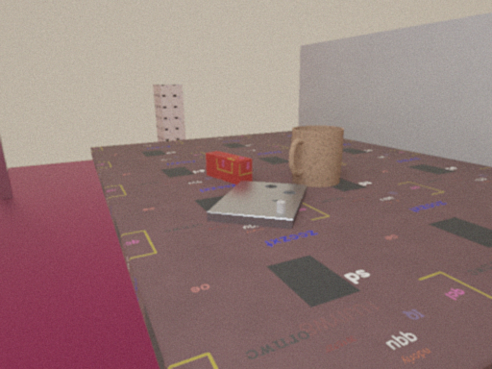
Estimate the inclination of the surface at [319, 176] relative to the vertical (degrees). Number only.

3

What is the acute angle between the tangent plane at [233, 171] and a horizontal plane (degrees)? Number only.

90

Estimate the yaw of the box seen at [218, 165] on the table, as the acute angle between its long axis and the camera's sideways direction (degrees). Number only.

50

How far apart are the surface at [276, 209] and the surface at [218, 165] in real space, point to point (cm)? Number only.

22

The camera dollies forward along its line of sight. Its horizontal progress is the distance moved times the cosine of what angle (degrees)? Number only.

16

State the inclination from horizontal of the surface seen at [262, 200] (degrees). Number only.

0

